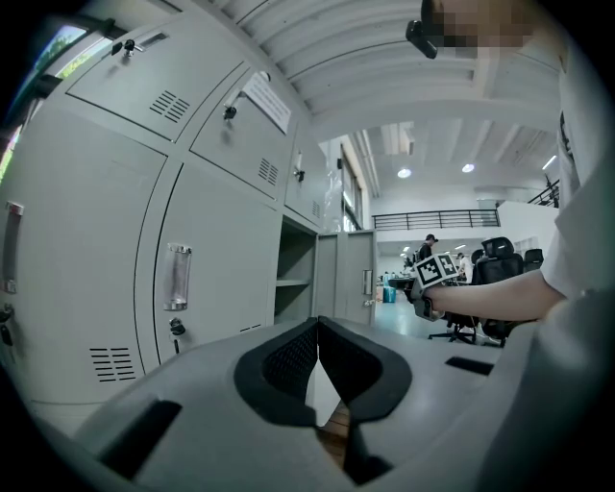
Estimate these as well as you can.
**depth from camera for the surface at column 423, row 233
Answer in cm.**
506.6 cm.

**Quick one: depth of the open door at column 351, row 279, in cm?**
56.6 cm.

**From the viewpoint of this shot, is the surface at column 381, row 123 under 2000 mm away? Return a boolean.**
True

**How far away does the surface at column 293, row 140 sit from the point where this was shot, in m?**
0.488 m.

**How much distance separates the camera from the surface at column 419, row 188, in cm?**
519.4 cm.

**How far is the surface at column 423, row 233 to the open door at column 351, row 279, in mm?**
6360 mm.

